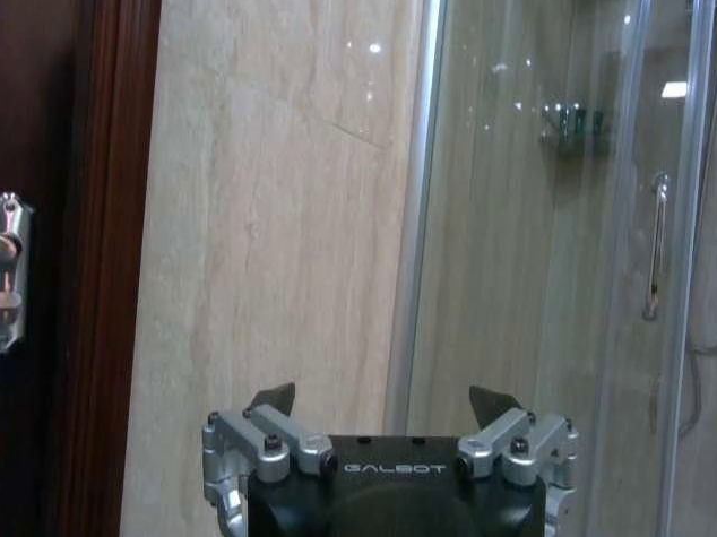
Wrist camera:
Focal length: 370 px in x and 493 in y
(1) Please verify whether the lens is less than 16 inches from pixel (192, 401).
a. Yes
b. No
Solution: b
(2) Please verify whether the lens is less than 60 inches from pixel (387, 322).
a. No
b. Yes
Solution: b
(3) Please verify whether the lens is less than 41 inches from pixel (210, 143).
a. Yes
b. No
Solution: a
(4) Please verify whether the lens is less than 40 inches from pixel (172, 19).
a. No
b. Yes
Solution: b
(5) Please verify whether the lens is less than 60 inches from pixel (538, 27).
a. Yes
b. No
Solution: a
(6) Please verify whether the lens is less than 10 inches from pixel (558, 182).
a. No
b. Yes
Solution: a
